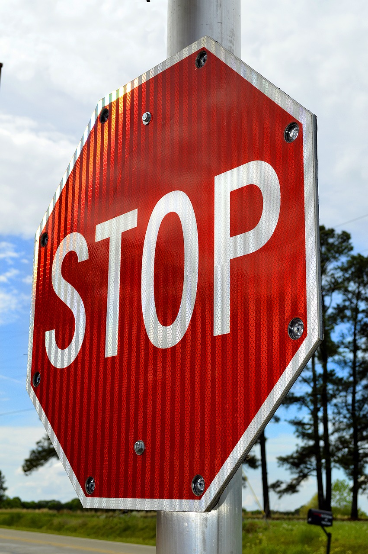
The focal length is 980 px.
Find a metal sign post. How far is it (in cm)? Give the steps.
Position in the image: (229, 504)
Opposite edges: (203, 0), (203, 550)
Apparent size = 550 - 0 = 550 px
Physical size ~ 93.0 cm
Depth = focal length * physical size / apparent size = 980 * 93.0 / 550 = 165.7 cm
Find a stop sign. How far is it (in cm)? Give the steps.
Position in the image: (176, 283)
Opposite edges: (130, 506), (223, 50)
Apparent size = sqrt((223 - 130)**2 + (506 - 50)**2) = 465 px
Physical size ~ 78.4 cm
Depth = focal length * physical size / apparent size = 980 * 78.4 / 465 = 165.2 cm
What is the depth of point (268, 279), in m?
1.480
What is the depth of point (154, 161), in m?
1.780
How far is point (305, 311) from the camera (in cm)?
140.6
